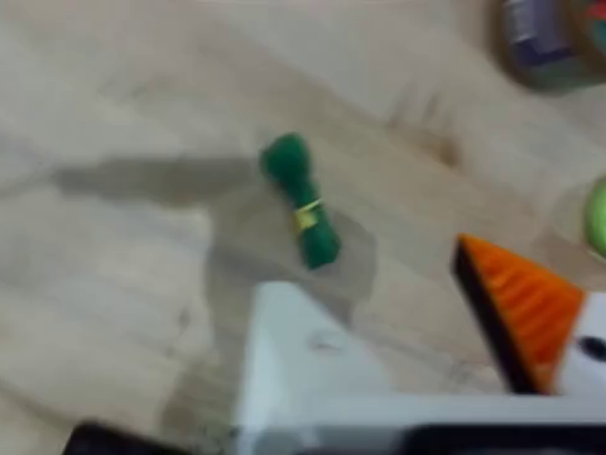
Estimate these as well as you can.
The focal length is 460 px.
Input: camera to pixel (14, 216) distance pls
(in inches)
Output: 12.3in
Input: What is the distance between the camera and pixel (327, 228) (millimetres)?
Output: 349mm
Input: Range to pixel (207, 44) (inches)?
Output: 13.2in
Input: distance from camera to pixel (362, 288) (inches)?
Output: 14.9in
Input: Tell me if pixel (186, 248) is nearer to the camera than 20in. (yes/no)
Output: yes
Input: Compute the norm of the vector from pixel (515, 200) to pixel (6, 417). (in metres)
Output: 0.434m
